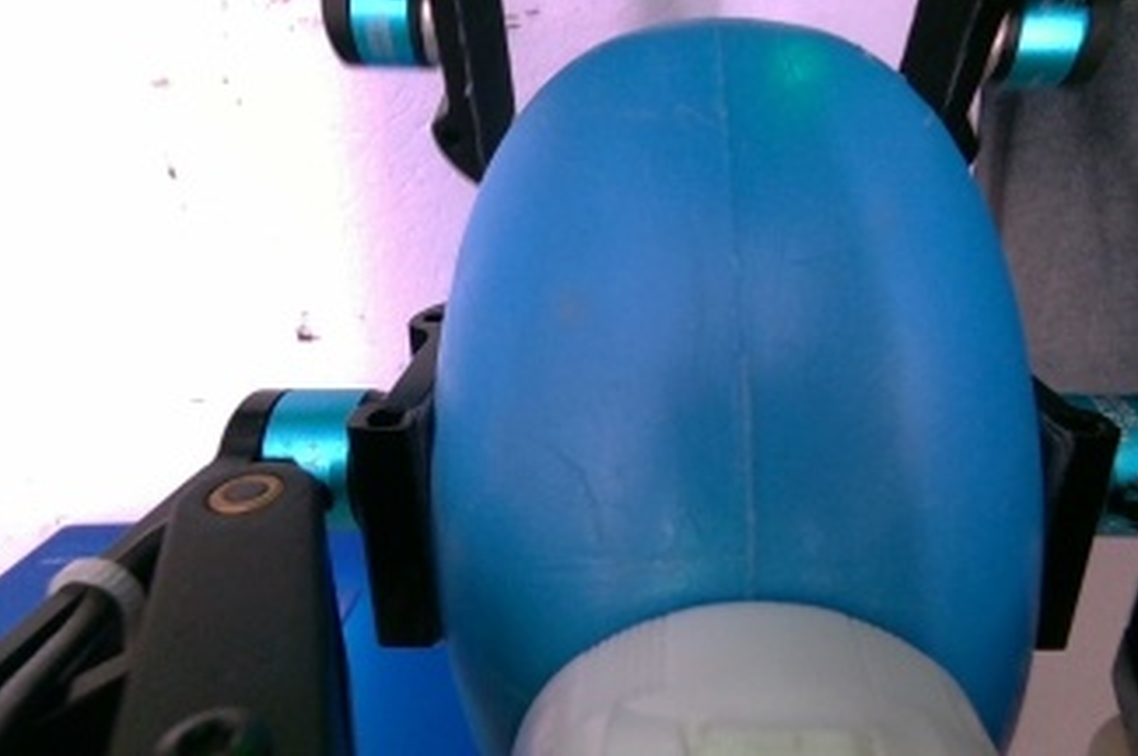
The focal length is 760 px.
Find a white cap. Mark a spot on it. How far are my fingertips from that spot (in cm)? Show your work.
Where the fingertips would meet: at (695, 386), depth ≈ 11.4 cm
White cap: at (761, 677), depth ≈ 5.7 cm
Ahead = object depth - fingertip depth = 5.7 - 11.4 = -5.7 cm
Right of the fingertips ≈ 0.0 cm
Down from the fingertips ≈ 1.8 cm
Straight-line distance = √(ahead² + right² + down²) = √((-5.7)² + 0.0² + 1.8²) = 6.0 cm
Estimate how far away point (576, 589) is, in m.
0.067
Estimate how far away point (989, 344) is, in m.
0.074
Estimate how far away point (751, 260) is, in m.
0.071
